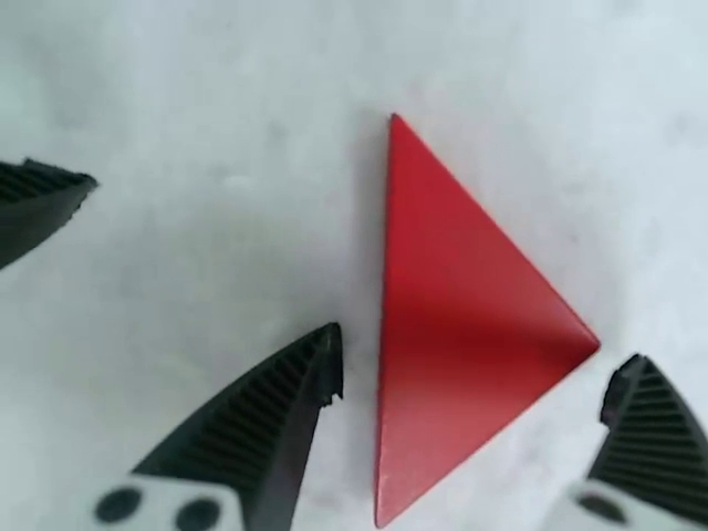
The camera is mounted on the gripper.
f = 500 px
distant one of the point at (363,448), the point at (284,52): point at (363,448)
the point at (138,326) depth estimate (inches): 5.3
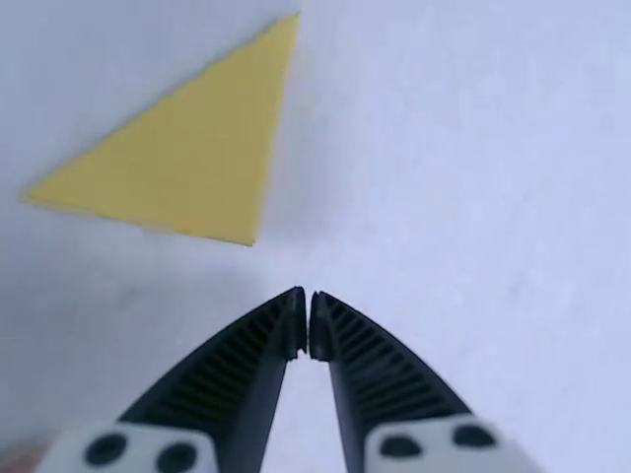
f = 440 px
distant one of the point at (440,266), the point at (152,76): point at (440,266)
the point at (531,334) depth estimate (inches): 7.0
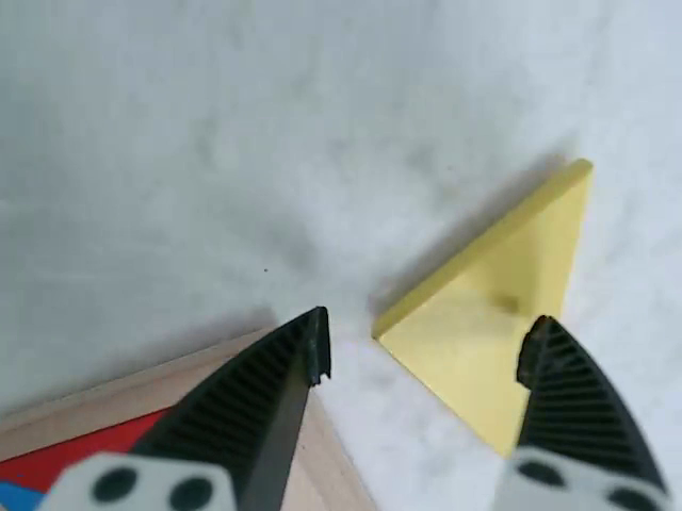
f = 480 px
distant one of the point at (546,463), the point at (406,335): point at (406,335)
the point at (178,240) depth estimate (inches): 5.2
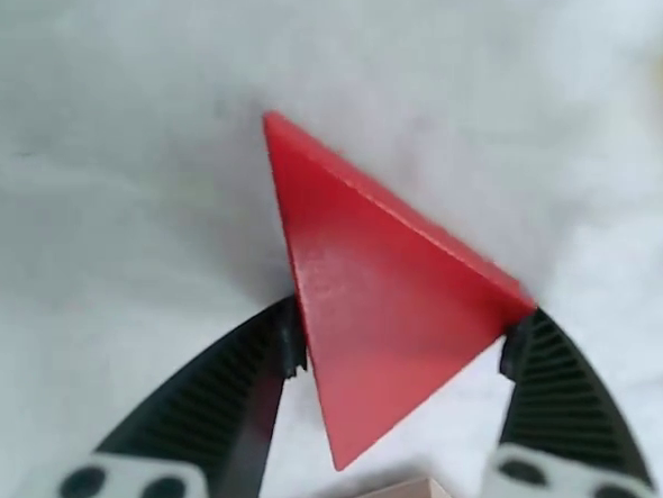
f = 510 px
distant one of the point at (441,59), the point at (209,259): point at (209,259)
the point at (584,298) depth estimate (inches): 4.7
